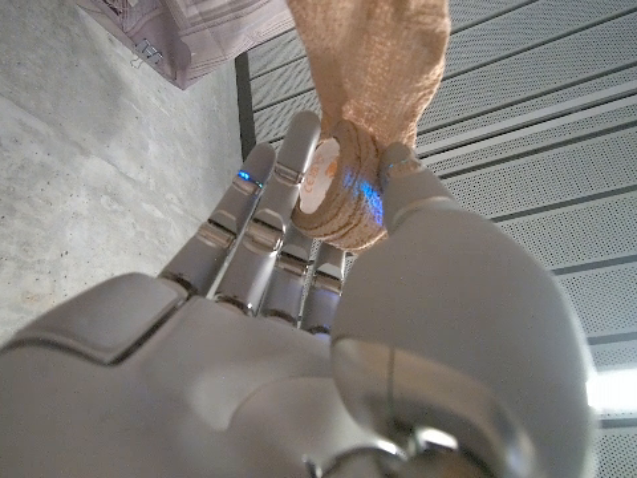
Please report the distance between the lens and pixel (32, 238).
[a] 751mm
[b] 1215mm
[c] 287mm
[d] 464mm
[d] 464mm

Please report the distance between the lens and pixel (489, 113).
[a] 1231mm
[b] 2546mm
[a] 1231mm

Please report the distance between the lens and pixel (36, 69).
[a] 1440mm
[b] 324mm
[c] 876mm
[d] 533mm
[d] 533mm

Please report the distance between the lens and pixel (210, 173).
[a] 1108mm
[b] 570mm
[a] 1108mm

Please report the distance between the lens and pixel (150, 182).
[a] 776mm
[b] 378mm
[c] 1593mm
[a] 776mm

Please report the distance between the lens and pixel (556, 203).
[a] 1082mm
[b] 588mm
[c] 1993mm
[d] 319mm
[a] 1082mm

